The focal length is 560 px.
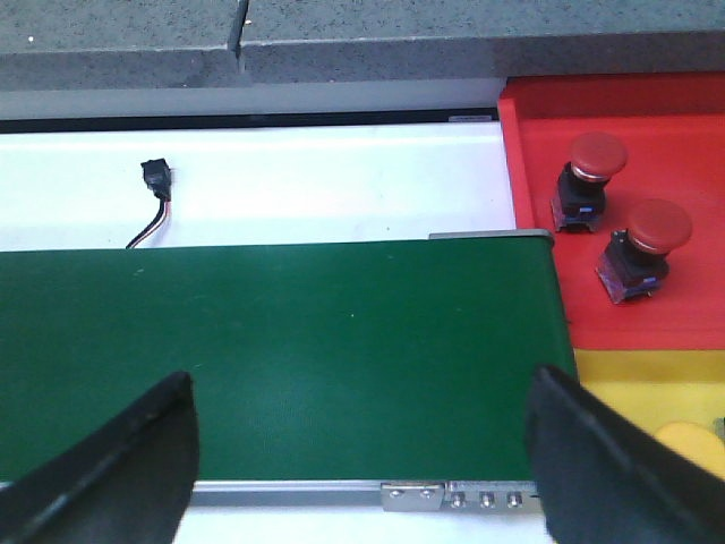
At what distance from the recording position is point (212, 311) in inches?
13.42

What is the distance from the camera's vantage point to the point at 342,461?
0.290 m

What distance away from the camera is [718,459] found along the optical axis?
0.273 metres

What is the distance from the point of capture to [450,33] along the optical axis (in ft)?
1.404

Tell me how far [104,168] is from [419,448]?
381mm

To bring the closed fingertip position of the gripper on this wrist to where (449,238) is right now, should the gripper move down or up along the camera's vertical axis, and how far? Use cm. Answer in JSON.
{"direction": "up", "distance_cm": 4.5}

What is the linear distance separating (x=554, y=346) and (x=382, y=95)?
0.918ft

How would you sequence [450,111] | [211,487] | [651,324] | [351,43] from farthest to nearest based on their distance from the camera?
1. [450,111]
2. [351,43]
3. [651,324]
4. [211,487]

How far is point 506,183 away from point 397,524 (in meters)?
0.279

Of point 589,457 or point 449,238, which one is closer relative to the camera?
point 589,457

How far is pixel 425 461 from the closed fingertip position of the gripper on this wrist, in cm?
18.8

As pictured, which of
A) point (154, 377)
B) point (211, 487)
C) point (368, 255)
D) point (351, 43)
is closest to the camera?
point (211, 487)

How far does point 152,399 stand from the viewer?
9.9 cm

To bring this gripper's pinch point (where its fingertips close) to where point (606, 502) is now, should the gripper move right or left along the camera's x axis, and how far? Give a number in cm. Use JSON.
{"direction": "right", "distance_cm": 3.3}

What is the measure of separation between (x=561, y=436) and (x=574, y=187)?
1.115 ft

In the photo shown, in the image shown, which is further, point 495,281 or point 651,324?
point 651,324

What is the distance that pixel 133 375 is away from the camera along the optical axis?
0.322 meters

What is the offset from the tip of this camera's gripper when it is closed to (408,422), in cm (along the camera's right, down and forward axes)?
(2.4, 5.5, 18.2)

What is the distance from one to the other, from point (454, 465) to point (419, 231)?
0.675 ft

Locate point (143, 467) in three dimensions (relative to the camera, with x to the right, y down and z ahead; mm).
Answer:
(-33, 32, 87)

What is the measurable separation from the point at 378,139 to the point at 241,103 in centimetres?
12.9

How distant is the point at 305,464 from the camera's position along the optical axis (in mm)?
290

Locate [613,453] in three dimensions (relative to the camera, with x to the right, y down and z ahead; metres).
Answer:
(0.036, 0.028, 0.080)

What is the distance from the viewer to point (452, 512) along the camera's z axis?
1.104 feet

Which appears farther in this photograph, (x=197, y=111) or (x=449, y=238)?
(x=197, y=111)

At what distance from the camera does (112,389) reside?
31.9cm

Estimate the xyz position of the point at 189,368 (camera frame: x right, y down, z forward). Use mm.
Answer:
(-97, 63, 322)
